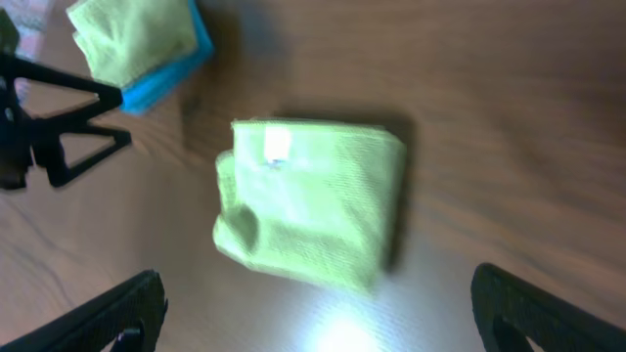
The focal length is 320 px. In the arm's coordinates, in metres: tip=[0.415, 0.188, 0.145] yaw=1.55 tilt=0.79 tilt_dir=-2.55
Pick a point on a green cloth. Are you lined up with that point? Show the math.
Green cloth: pixel (309, 174)
Spot straight below the gripper: (418, 259)
Error right in the picture ~ -0.066 m
Error up in the picture ~ 0.061 m
Picture right, in the arm's axes = (cos(yaw), sin(yaw)) = (cos(1.55), sin(1.55)) = (0.021, 1.000)
Picture up, in the arm's axes = (-sin(yaw), cos(yaw)) = (-1.000, 0.021)
Move = error right * picture right + error up * picture up = -0.066 * (0.021, 1.000) + 0.061 * (-1.000, 0.021) = (-0.062, -0.065) m
New position = tip + move = (0.415, 0.188) + (-0.062, -0.065) = (0.353, 0.123) m
Distance to move = sqrt((-0.062)**2 + (-0.065)**2) = 0.090 m
Lined up (within 0.02 m)? 0.090 >= 0.02, so no
